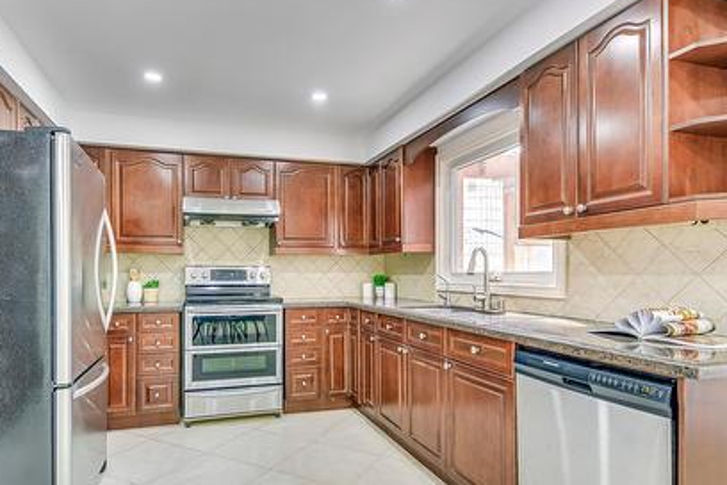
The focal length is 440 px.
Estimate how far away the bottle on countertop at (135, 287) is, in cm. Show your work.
Endpoints: (134, 268), (134, 306)
True span ≈ 33.2 cm
Apparent span = 306 - 268 = 38 px
Distance from the camera = focal length · true span / apparent span = 440 · 33.2 / 38 = 384.4 cm
